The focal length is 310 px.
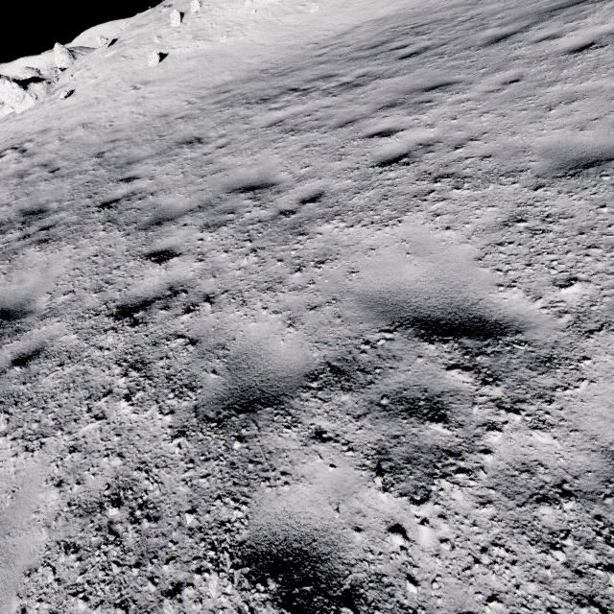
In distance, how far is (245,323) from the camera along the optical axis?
3102 mm

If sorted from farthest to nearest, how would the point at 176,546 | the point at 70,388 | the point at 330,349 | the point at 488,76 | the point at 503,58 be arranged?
the point at 503,58
the point at 488,76
the point at 70,388
the point at 330,349
the point at 176,546

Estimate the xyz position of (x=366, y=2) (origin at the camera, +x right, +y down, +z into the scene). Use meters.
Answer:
(2.61, -13.50, 13.60)

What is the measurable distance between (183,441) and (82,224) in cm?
574

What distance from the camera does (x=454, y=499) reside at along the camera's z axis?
172 cm

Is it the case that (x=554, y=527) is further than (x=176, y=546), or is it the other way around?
(x=176, y=546)

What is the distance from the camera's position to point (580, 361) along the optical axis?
6.57 feet

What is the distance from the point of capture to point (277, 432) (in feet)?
7.39

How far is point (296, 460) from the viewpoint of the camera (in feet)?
6.82

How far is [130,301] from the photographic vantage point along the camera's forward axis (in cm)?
390

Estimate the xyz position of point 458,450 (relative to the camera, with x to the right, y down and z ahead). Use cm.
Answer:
(92, 88, 188)

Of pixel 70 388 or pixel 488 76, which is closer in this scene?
pixel 70 388

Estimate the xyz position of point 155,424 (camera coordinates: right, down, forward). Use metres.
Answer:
(-1.27, 0.98, 2.57)

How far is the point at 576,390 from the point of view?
1.91 m

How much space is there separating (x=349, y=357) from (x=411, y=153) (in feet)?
11.6

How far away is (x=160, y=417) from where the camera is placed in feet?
8.54

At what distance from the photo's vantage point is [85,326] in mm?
3785

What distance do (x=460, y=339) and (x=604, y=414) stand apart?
0.88 meters

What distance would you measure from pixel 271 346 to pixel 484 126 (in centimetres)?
442

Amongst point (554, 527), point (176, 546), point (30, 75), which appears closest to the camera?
point (554, 527)

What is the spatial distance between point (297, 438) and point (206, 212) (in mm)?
4138

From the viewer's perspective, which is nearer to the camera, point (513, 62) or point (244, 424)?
point (244, 424)

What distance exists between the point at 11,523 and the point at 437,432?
10.5 feet
